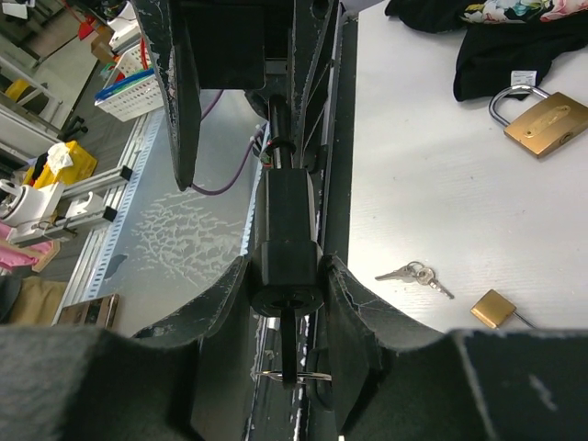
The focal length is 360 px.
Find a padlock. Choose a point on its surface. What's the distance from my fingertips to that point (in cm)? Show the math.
Where the fingertips would meet: pixel (289, 262), depth ≈ 14.9 cm
Padlock: pixel (558, 118), depth ≈ 36.7 cm
Forward = object depth - fingertip depth = 36.7 - 14.9 = 21.8 cm
Right of the fingertips ≈ 27.6 cm
Down from the fingertips ≈ -12.3 cm
Straight-line distance = sqrt(forward^2 + right^2 + down^2) = sqrt(21.8^2 + 27.6^2 + (-12.3)^2) = 37.3 cm
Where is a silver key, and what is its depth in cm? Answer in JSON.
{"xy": [425, 275], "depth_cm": 38.0}
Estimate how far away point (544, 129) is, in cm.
37.1
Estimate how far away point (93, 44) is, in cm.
392.3
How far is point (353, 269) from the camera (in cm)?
42.9
